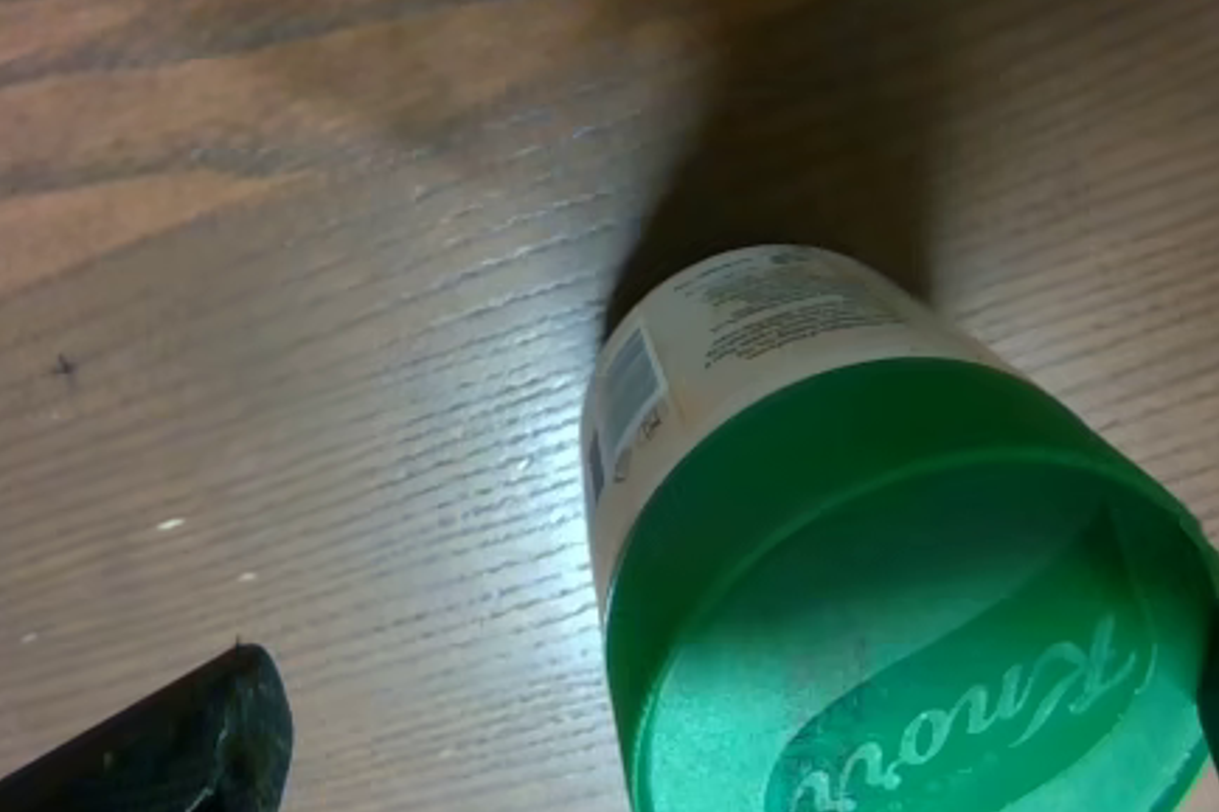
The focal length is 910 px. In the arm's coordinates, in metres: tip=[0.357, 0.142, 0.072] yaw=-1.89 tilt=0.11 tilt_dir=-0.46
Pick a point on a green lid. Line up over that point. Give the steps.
Green lid: pixel (919, 585)
Spot straight below the gripper: (719, 715)
Error right in the picture ≈ 0.019 m
Error up in the picture ≈ 0.017 m
Picture right, in the arm's axes = (cos(yaw), sin(yaw)) = (cos(-1.89), sin(-1.89)) = (-0.314, -0.949)
Picture up, in the arm's axes = (-sin(yaw), cos(yaw)) = (0.949, -0.314)
Move = error right * picture right + error up * picture up = 0.019 * (-0.314, -0.949) + 0.017 * (0.949, -0.314) = (0.010, -0.023) m
New position = tip + move = (0.357, 0.142) + (0.010, -0.023) = (0.367, 0.119) m
Distance to move = sqrt(0.010^2 + (-0.023)^2) = 0.025 m
Lined up already (within 0.02 m)? 0.025 >= 0.02, so no
